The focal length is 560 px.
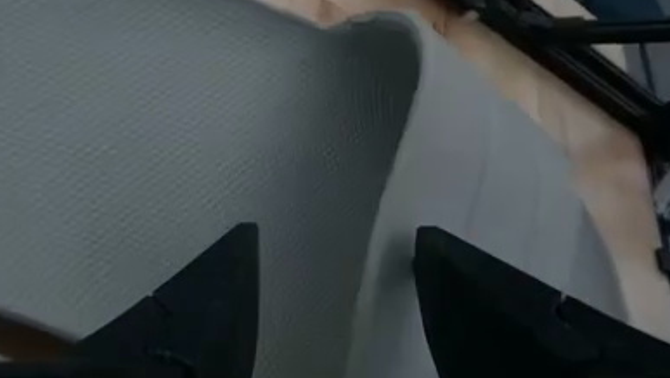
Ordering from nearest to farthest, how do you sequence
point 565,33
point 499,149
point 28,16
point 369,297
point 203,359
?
point 203,359 < point 369,297 < point 499,149 < point 28,16 < point 565,33

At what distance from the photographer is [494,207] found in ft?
0.437

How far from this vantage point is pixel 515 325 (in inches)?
2.78

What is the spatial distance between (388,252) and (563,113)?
60.5 centimetres

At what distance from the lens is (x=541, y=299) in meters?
0.075

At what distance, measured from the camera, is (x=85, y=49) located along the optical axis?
17.7cm

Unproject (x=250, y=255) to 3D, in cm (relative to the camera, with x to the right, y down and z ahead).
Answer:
(-1.4, 1.1, 9.4)

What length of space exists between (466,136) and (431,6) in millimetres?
494

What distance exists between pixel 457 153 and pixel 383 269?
1.27 inches

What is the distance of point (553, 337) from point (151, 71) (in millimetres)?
153

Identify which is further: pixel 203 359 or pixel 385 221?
pixel 385 221

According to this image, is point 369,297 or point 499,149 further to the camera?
point 499,149

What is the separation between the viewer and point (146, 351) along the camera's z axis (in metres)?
0.061

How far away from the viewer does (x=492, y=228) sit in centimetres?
13.2

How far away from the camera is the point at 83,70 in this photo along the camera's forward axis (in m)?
0.177

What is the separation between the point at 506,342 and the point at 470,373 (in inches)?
0.55

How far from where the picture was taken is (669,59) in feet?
11.971

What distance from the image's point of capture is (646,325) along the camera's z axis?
586 mm

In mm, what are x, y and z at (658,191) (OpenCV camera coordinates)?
(389, 2, 708)

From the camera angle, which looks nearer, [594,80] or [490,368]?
[490,368]

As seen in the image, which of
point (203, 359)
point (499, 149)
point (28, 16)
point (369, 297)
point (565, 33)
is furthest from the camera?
point (565, 33)

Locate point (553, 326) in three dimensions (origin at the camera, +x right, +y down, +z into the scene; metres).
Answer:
(0.025, 0.016, 0.068)
